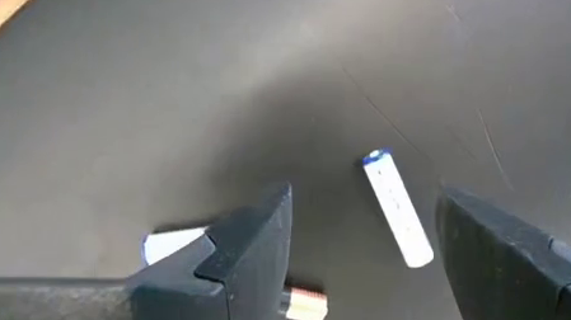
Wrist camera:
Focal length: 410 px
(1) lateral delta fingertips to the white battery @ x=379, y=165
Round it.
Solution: 1 cm right
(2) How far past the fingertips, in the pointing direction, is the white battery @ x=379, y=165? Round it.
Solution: 4 cm
